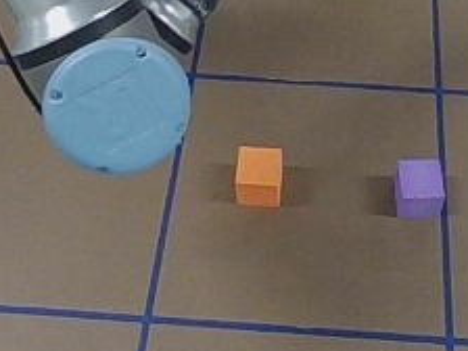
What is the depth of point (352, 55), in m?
1.27
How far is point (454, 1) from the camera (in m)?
1.35
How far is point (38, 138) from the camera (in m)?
1.18
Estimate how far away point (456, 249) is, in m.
1.08
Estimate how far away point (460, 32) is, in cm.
130.5
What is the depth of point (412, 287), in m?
1.04
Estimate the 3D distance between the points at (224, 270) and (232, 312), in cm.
6.2
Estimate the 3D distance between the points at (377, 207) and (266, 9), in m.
0.42
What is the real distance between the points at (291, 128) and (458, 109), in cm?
26.6
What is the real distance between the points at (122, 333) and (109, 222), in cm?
16.3
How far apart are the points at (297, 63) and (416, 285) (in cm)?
41.2
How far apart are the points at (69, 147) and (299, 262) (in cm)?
52.0
